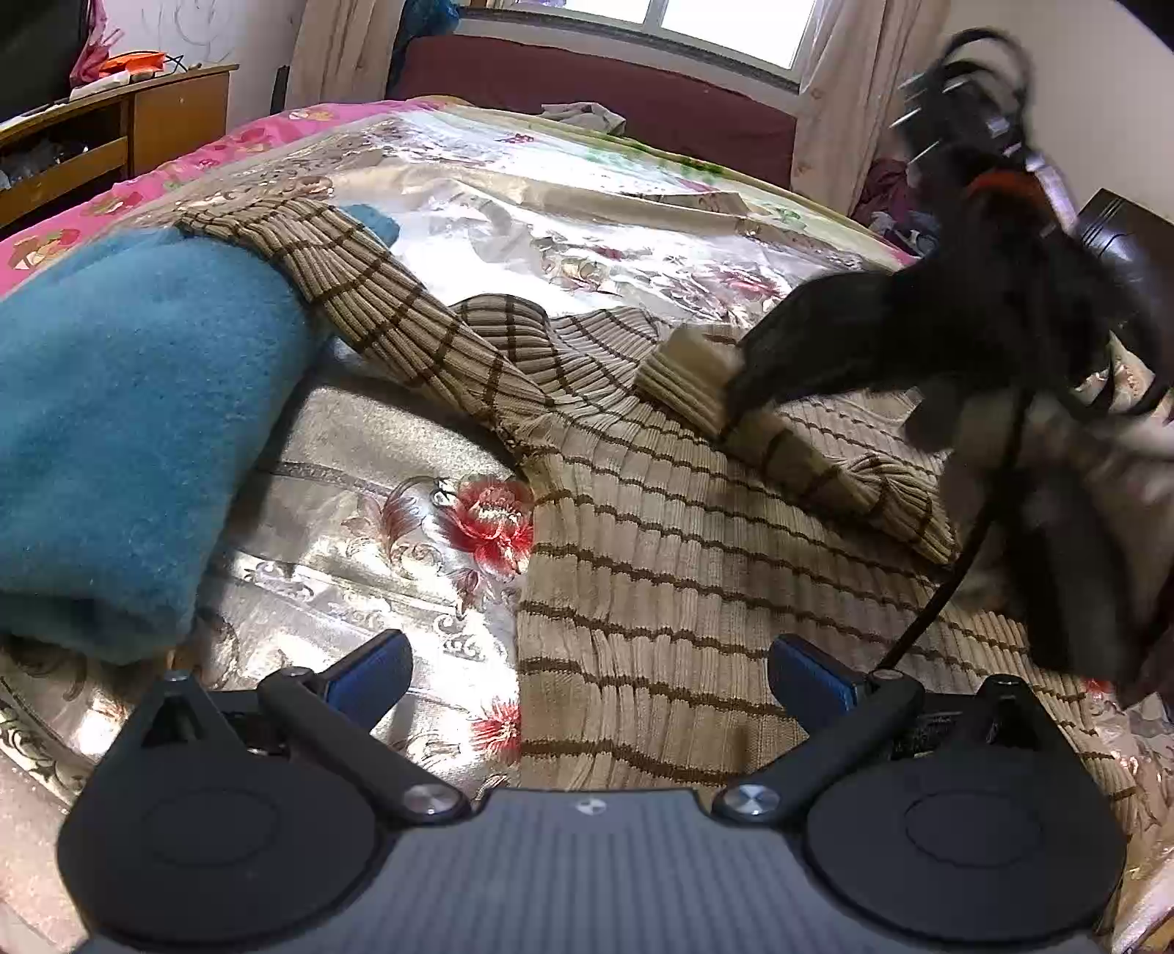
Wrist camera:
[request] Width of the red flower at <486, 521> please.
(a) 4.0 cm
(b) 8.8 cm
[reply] a
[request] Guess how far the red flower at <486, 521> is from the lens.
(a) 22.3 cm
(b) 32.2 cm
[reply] a
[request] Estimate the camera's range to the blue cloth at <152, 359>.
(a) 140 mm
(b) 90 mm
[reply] a
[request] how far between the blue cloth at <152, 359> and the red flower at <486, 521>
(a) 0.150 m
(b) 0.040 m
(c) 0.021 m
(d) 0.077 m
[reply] a
